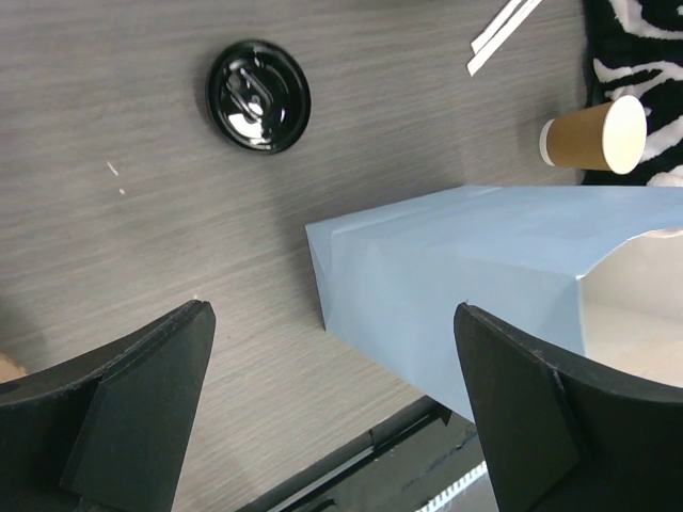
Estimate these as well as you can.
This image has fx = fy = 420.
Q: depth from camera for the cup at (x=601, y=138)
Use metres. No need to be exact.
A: That's 0.47m.
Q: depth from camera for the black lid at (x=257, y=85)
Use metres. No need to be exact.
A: That's 0.35m.
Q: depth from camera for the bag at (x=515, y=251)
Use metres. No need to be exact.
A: That's 0.21m.
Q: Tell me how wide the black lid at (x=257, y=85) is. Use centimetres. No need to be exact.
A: 9cm or so.
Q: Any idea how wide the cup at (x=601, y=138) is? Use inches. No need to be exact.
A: That'd be about 3in.
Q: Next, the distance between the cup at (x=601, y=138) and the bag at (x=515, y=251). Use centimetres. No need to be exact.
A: About 35cm apart.
